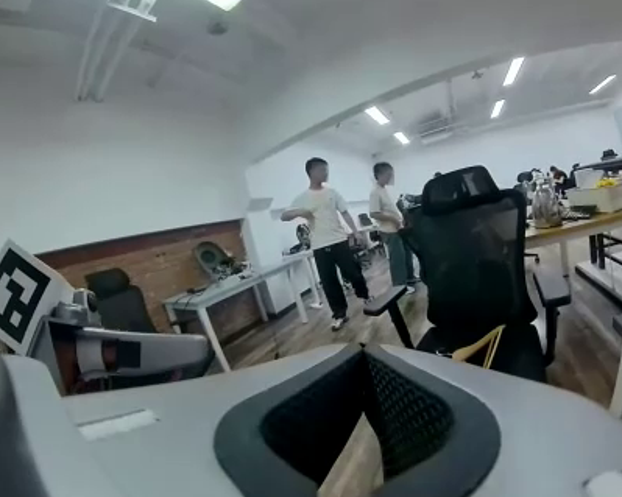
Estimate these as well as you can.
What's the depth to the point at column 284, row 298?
Looks like 336.5 centimetres.
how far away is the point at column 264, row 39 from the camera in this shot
I'd estimate 217.5 centimetres.
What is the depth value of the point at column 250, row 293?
It's about 318.5 centimetres away.
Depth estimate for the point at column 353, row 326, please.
Estimated at 235.0 centimetres.
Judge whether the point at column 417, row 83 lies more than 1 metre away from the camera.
Yes.
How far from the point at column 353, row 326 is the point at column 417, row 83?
Roughly 248.0 centimetres.
